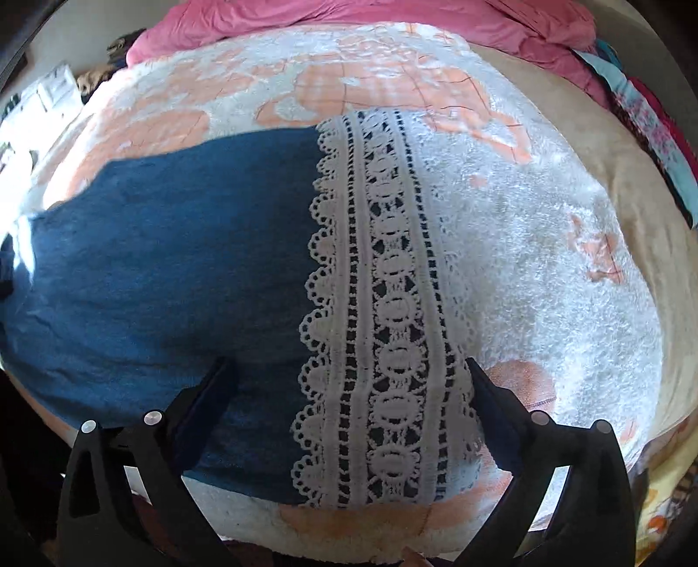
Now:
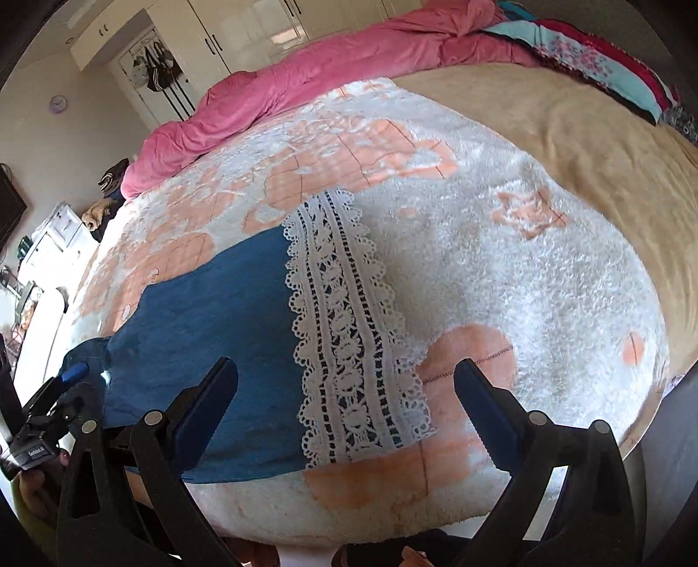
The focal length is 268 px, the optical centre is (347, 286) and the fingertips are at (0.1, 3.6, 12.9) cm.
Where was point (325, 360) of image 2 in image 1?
[355, 356]
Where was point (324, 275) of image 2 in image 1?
[375, 222]
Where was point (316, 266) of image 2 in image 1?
[364, 203]
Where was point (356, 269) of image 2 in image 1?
[428, 234]
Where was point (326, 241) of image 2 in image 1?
[388, 174]
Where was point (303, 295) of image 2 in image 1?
[334, 238]
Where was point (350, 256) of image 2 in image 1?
[422, 211]
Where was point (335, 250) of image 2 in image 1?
[403, 193]
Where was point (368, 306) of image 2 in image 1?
[441, 299]
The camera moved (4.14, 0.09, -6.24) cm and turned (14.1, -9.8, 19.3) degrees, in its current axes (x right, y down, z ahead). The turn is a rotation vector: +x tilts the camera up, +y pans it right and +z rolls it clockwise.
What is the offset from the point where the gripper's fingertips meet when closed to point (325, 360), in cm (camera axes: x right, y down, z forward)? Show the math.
Same point in image 1: (355, 356)
Lens distortion: small
Without the rotation = (355, 356) rotated by (-14.1, 9.8, -19.3) degrees = (442, 419)
Shift in x = 442 - 325 = 117 px
Pixels from centre = 442 - 347 = 95 px
Depth = (focal length * move right - pixels from centre * move ahead) / shift = (268 * 4.14 - 95 * (-6.24)) / 117 = (1109.52 - (-592.8)) / 117 = 1702.32 / 117 = 14.5 cm
Right of the camera = (x - centre x) * depth / focal length = (325 - 347) * 14.5 / 268 = -1.2 cm
Down from the camera = (y - centre y) * depth / focal length = (360 - 286) * 14.5 / 268 = 4.0 cm
Offset = (right, down, depth) - fingertips = (-1.2, 4.0, 14.5) - (0.1, 3.6, 12.9) = (-1.3, 0.4, 1.6) cm
Between the fingers? maybe
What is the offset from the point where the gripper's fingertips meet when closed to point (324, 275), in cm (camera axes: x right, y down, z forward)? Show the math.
Same point in image 1: (375, 222)
Lens distortion: small
Without the rotation = (375, 222) rotated by (-14.1, 9.8, -19.3) degrees = (408, 274)
Shift in x = 408 - 324 = 84 px
Pixels from centre = 408 - 347 = 61 px
Depth = (focal length * move right - pixels from centre * move ahead) / shift = (268 * 4.14 - 61 * (-6.24)) / 84 = (1109.52 - (-380.64)) / 84 = 1490.16 / 84 = 17.7 cm
Right of the camera = (x - centre x) * depth / focal length = (324 - 347) * 17.7 / 268 = -1.5 cm
Down from the camera = (y - centre y) * depth / focal length = (275 - 286) * 17.7 / 268 = -0.7 cm
Offset = (right, down, depth) - fingertips = (-1.5, -0.7, 17.7) - (0.1, 3.6, 12.9) = (-1.6, -4.3, 4.8) cm
Between the fingers? no
